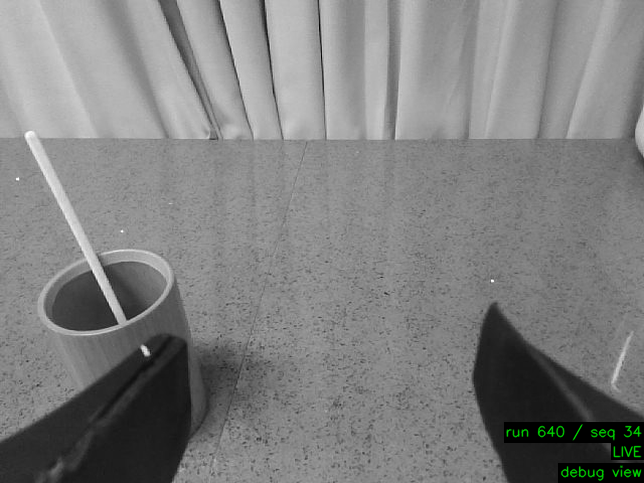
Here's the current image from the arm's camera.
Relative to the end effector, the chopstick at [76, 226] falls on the left.
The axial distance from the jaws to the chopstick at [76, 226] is 20.6 cm.
